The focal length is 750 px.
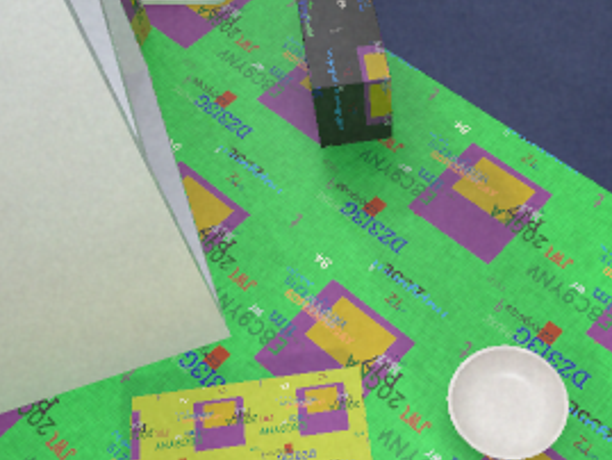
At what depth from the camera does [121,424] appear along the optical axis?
0.572 meters

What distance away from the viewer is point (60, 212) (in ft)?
1.413

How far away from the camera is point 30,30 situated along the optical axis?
0.338 meters

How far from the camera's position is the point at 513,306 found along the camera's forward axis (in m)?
0.585

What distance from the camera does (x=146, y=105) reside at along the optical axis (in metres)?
0.717

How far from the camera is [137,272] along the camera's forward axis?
0.495 metres

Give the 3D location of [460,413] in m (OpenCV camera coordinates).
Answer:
(0.113, 0.134, 0.533)

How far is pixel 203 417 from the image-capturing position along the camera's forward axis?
0.553 meters

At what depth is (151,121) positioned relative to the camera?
70.7 cm

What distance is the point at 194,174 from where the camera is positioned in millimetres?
691
